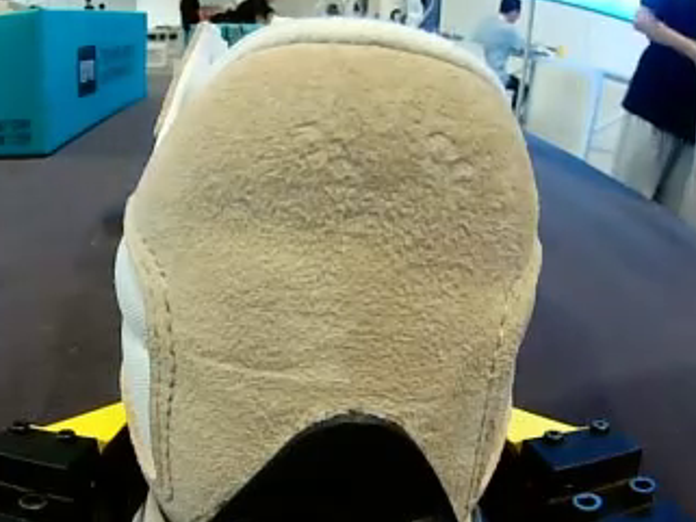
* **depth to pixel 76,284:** 19 centimetres.
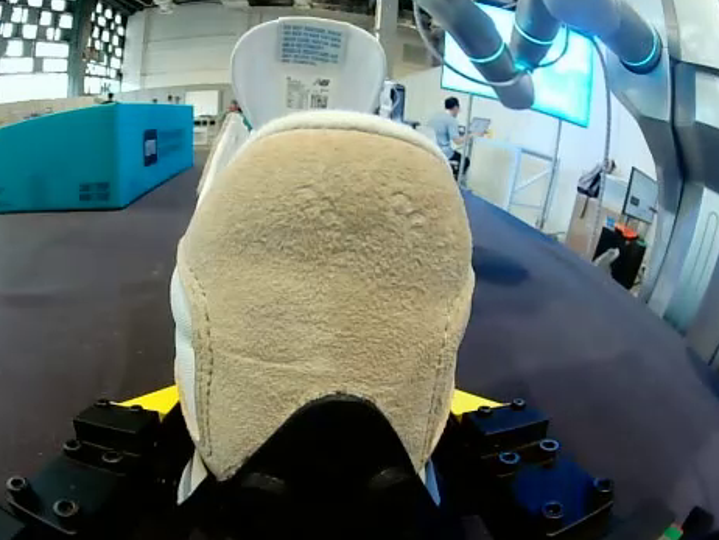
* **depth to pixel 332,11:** 514 centimetres.
